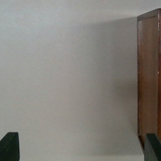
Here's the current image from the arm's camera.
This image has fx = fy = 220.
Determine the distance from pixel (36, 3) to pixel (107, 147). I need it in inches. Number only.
18.2
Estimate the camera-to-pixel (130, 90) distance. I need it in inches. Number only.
23.9
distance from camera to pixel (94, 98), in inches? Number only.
24.4
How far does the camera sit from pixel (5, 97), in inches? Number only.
25.3
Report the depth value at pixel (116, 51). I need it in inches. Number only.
23.0
